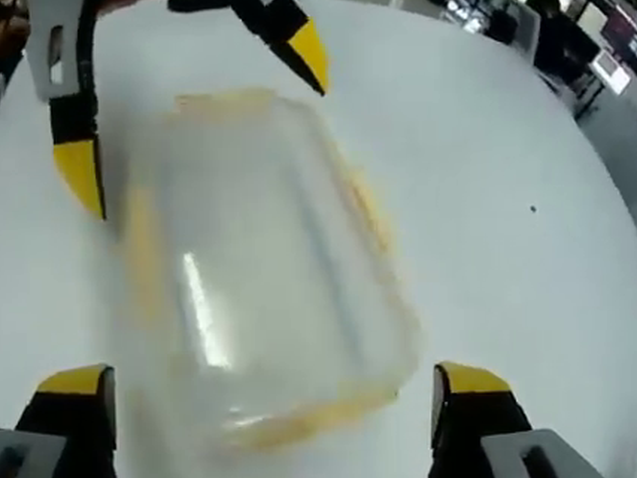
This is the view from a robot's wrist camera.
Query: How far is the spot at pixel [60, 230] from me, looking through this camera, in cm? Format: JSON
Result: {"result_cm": 16.9}
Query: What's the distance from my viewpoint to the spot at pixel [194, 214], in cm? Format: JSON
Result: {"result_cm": 20.7}
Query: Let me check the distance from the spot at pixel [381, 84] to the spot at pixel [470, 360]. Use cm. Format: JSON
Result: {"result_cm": 31.5}
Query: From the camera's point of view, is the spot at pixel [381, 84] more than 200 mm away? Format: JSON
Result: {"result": true}
